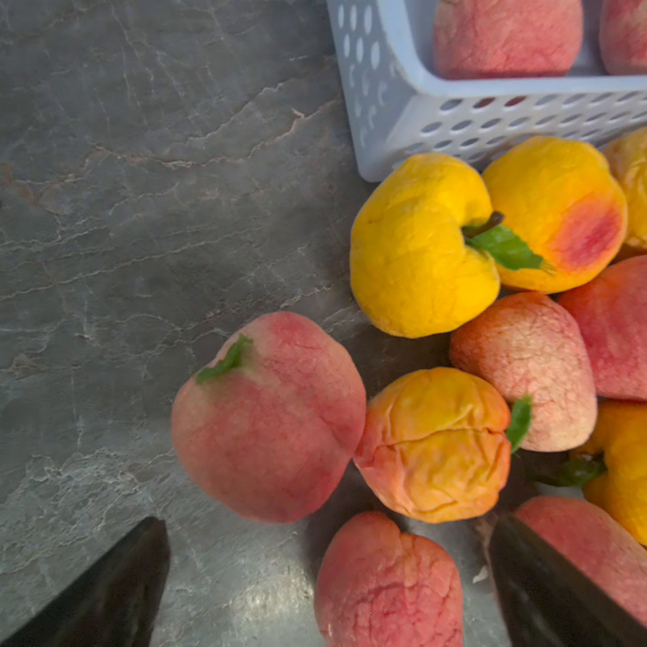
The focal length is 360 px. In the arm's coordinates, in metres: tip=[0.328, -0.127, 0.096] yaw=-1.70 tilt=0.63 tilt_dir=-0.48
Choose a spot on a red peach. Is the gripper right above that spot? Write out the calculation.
Red peach: at (267, 423)
Going straight down, the gripper lands at: (307, 495)
Error right in the image ≈ -0.014 m
Error up in the image ≈ 0.023 m
Image right, in the arm's axes = (cos(yaw), sin(yaw)) = (cos(-1.70), sin(-1.70)) = (-0.129, -0.992)
Image up, in the arm's axes = (-sin(yaw), cos(yaw)) = (0.992, -0.129)
Move = error right * image right + error up * image up = -0.014 * (-0.129, -0.992) + 0.023 * (0.992, -0.129) = (0.025, 0.011) m
New position = tip + move = (0.328, -0.127) + (0.025, 0.011) = (0.353, -0.116) m
Distance to move = sqrt(0.025^2 + 0.011^2) = 0.027 m
Lined up (within 0.02 m)? 0.027 >= 0.02, so no
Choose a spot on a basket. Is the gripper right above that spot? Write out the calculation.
Basket: at (411, 111)
Going straight down, the gripper lands at: (307, 495)
Error right in the image ≈ 0.038 m
Error up in the image ≈ 0.129 m
Image right, in the arm's axes = (cos(yaw), sin(yaw)) = (cos(-1.70), sin(-1.70)) = (-0.129, -0.992)
Image up, in the arm's axes = (-sin(yaw), cos(yaw)) = (0.992, -0.129)
Move = error right * image right + error up * image up = 0.038 * (-0.129, -0.992) + 0.129 * (0.992, -0.129) = (0.123, -0.054) m
New position = tip + move = (0.328, -0.127) + (0.123, -0.054) = (0.451, -0.181) m
Distance to move = sqrt(0.123^2 + (-0.054)^2) = 0.134 m
Lined up (within 0.02 m)? 0.134 >= 0.02, so no
